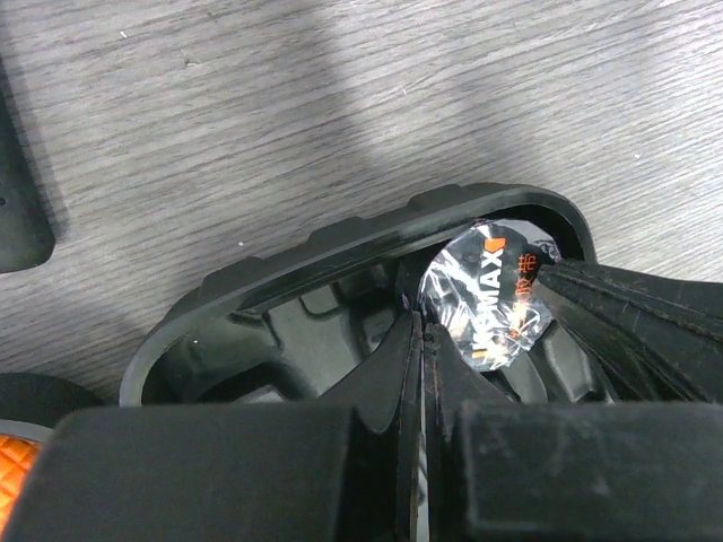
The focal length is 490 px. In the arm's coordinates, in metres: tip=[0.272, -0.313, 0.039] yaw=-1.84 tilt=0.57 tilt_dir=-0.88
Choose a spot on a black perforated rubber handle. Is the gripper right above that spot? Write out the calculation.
Black perforated rubber handle: at (1, 226)
Where the gripper would land: (394, 293)
Gap right in the picture: about -0.099 m
Gap up in the picture: about 0.040 m
Picture right, in the arm's axes = (cos(yaw), sin(yaw)) = (cos(-1.84), sin(-1.84)) = (-0.266, -0.964)
Picture up, in the arm's axes = (-sin(yaw), cos(yaw)) = (0.964, -0.266)
Move = gap right * picture right + gap up * picture up = -0.099 * (-0.266, -0.964) + 0.040 * (0.964, -0.266) = (0.065, 0.085) m
Goal = tip + move = (0.272, -0.313) + (0.065, 0.085) = (0.337, -0.228) m
Distance to move = sqrt(0.065^2 + 0.085^2) = 0.107 m
Lined up (within 0.02 m)? 0.107 >= 0.02, so no
